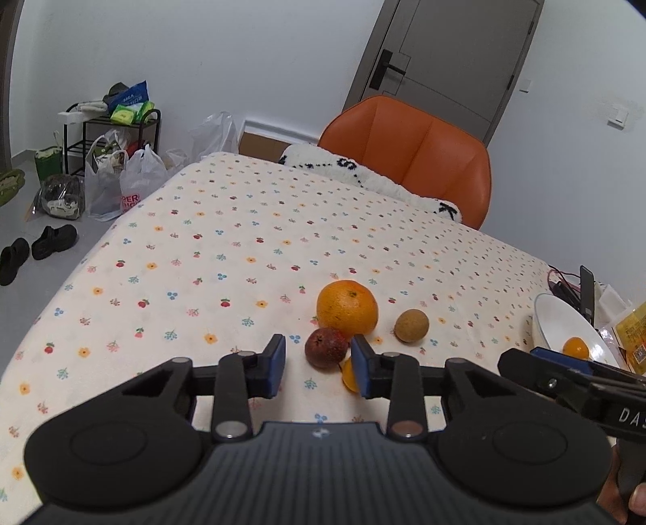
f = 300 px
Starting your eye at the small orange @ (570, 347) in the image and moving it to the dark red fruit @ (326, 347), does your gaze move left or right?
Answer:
left
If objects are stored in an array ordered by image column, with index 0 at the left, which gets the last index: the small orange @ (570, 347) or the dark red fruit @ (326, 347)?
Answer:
the small orange
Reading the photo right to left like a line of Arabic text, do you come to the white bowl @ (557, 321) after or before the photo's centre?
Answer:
before
